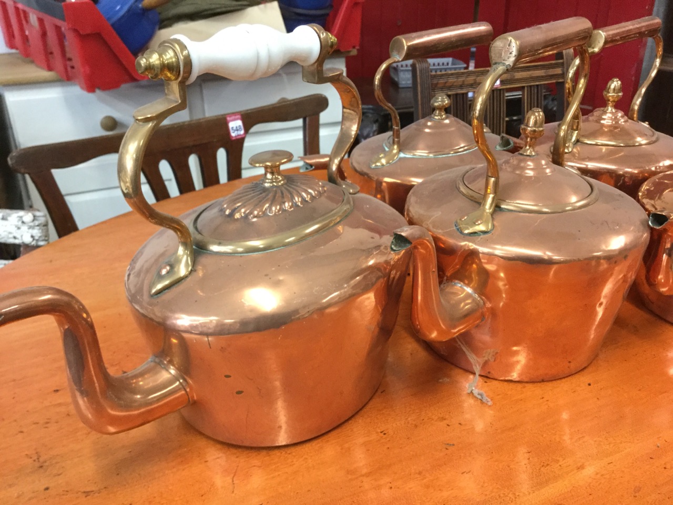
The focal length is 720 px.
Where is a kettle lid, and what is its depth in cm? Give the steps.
Location: (271, 211)
Endpoints: (192, 232), (345, 189)
Apparent span = √((345 - 192)² + (232 - 189)²) = 159 px
Real span ≈ 11.6 cm
Distance from the camera = focal length · real span / apparent span = 720 · 11.6 / 159 = 52.5 cm
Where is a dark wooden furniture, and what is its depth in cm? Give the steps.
Location: (167, 150)
Endpoints: (13, 169), (326, 107)
Apparent span = √((326 - 13)² + (169 - 107)²) = 319 px
Real span ≈ 47.7 cm
Distance from the camera = focal length · real span / apparent span = 720 · 47.7 / 319 = 107.7 cm
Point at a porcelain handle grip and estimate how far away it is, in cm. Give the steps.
Location: (251, 51)
Endpoints: (190, 57), (319, 44)
Apparent span = √((319 - 190)² + (57 - 44)²) = 130 px
Real span ≈ 9.0 cm
Distance from the camera = focal length · real span / apparent span = 720 · 9.0 / 130 = 49.8 cm
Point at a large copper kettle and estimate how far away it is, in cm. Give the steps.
Location: (522, 244)
Endpoints: (506, 379), (543, 26)
Apparent span = √((543 - 506)² + (379 - 26)²) = 355 px
Real span ≈ 27.5 cm
Distance from the camera = focal length · real span / apparent span = 720 · 27.5 / 355 = 55.8 cm
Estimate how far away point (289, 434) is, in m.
0.525
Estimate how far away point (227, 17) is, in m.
1.344
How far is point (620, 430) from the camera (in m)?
0.541
